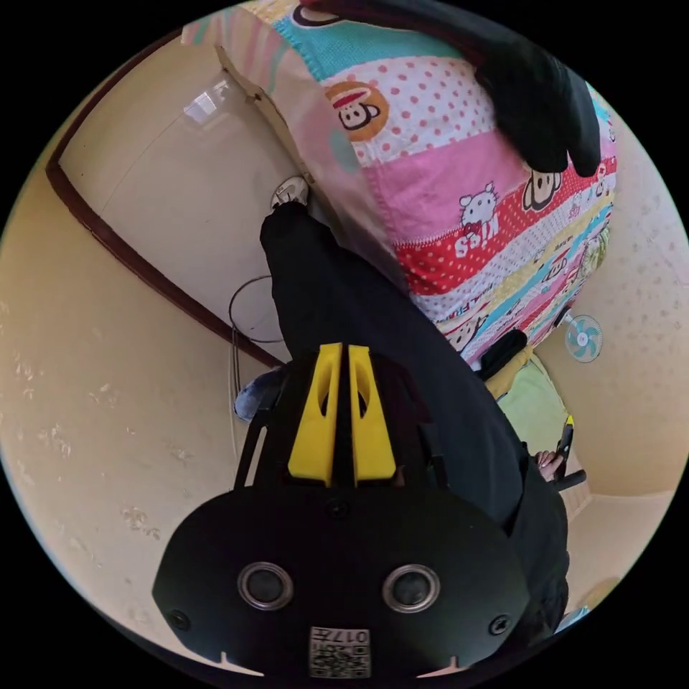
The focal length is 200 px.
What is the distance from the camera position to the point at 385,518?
44 millimetres
